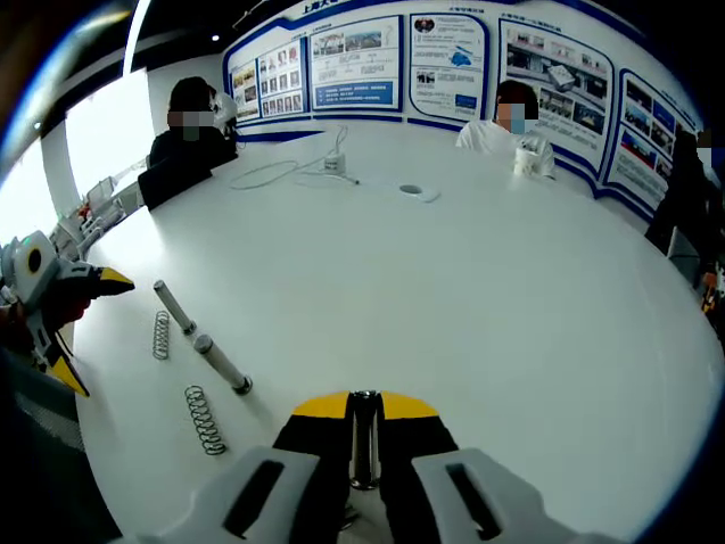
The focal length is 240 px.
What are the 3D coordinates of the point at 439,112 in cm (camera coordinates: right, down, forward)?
(65.4, -138.0, 164.6)

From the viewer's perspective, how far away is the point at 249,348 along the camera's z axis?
0.167 meters

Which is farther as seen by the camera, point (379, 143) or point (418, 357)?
point (379, 143)

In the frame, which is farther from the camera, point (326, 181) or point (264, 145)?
point (264, 145)

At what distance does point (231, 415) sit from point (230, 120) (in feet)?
8.143

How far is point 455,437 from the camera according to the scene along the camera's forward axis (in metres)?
0.115

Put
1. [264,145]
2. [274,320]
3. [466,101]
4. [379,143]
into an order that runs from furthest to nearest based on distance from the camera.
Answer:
[264,145]
[466,101]
[379,143]
[274,320]

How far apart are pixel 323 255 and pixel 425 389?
0.170 meters

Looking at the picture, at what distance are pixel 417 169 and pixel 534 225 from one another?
289 millimetres

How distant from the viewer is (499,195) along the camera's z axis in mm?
410

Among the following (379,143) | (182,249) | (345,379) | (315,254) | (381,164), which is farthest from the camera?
(379,143)

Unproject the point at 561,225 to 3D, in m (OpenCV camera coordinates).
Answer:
(0.376, -0.091, 0.331)

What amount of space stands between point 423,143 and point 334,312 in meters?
0.789

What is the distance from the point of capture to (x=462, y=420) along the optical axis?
4.84 inches

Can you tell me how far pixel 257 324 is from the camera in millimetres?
185

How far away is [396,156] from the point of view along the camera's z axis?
589 millimetres

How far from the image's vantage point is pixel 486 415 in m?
0.123

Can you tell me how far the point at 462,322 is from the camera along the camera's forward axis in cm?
18.4

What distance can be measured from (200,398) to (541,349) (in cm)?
27.6

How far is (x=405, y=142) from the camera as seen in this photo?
0.759 m

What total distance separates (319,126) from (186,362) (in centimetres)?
299.8

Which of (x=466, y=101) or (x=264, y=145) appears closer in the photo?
(x=466, y=101)

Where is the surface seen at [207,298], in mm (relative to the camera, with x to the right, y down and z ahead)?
(-158, 26, 207)
